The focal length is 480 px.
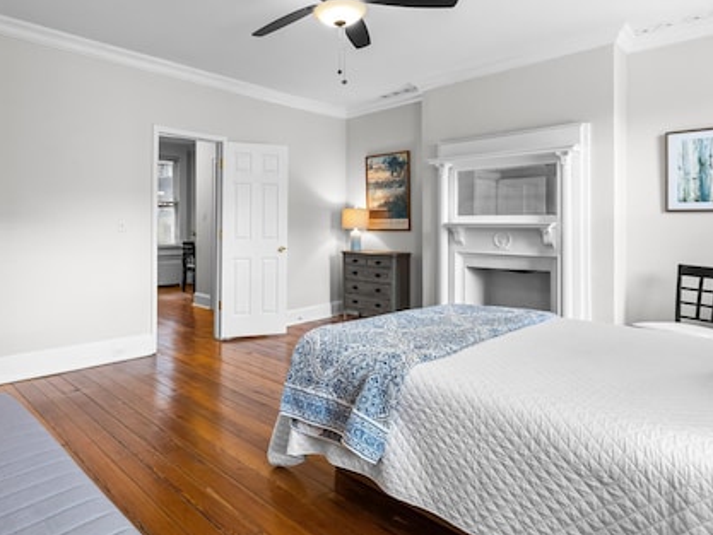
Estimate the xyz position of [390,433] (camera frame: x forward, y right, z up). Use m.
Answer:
(1.83, 0.11, -0.60)

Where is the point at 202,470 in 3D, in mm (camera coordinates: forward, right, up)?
(2278, -748, -966)

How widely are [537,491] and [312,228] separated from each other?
4558 mm

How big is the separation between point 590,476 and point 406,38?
10.9 feet

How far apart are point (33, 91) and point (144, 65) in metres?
0.99

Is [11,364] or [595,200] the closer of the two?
[11,364]

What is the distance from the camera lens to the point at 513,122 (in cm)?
435

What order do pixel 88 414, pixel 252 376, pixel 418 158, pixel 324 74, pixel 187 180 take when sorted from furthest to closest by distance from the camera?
pixel 187 180
pixel 418 158
pixel 324 74
pixel 252 376
pixel 88 414

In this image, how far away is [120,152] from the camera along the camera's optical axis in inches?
150

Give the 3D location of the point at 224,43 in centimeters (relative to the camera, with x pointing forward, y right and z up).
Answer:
(367, -109, 185)

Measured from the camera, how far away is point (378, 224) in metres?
5.90

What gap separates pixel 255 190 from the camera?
16.1 ft

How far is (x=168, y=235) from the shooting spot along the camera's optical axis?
837 cm

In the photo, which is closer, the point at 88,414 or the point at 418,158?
the point at 88,414

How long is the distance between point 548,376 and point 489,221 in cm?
284

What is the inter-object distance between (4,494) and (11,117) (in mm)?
3080

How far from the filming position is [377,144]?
19.1 ft

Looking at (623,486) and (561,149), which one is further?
(561,149)

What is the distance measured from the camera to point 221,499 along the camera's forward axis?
206cm

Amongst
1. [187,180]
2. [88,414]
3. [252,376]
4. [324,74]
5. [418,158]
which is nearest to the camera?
[88,414]

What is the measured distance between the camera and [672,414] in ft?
5.00

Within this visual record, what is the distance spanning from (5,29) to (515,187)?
4297 millimetres

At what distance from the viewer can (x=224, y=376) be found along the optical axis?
3642mm
